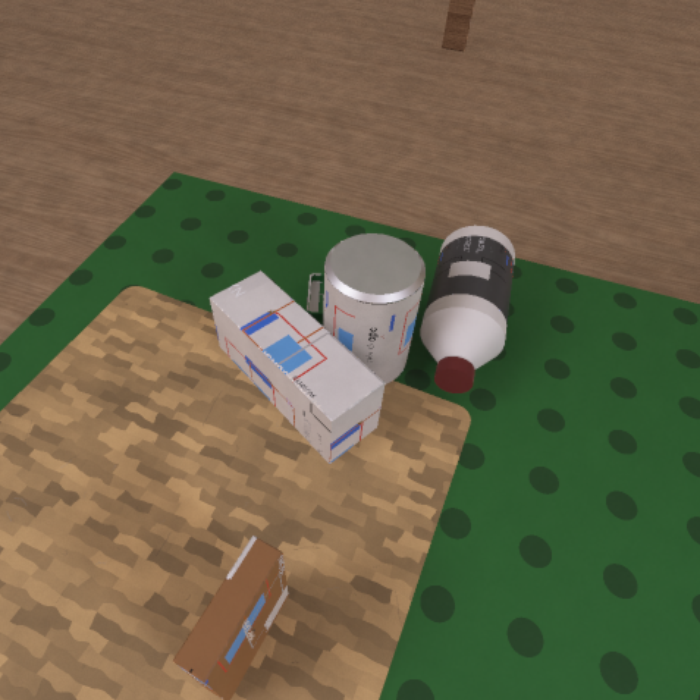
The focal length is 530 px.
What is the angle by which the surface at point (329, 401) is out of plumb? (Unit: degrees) 90
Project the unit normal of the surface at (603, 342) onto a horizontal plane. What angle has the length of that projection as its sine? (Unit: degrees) 0
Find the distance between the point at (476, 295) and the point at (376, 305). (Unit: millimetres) 103
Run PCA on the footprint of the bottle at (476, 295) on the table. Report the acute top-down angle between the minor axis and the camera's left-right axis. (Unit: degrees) 11
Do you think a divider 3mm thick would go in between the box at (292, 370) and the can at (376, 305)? Yes
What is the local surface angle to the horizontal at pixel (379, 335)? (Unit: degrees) 90
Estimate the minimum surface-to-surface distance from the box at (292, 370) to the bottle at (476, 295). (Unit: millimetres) 51
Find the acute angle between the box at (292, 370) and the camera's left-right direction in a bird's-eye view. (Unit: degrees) 48
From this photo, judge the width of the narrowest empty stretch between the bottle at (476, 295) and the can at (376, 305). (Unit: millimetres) 8
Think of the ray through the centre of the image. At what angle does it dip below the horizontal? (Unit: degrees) 51
